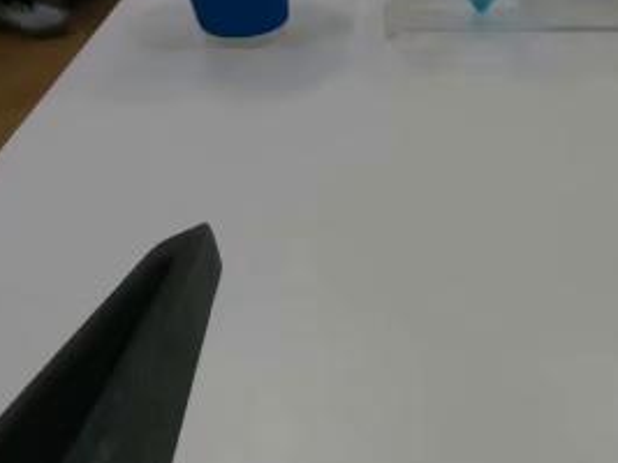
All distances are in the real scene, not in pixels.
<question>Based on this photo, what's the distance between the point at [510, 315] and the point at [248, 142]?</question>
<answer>about 184 mm</answer>
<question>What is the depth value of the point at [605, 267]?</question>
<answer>about 309 mm</answer>
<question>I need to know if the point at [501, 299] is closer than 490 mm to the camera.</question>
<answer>yep</answer>
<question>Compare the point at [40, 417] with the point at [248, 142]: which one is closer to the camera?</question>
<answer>the point at [40, 417]</answer>
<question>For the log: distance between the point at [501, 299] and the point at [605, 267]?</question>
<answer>about 51 mm</answer>
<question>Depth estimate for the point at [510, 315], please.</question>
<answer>about 294 mm</answer>
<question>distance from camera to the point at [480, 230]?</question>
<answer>about 337 mm</answer>
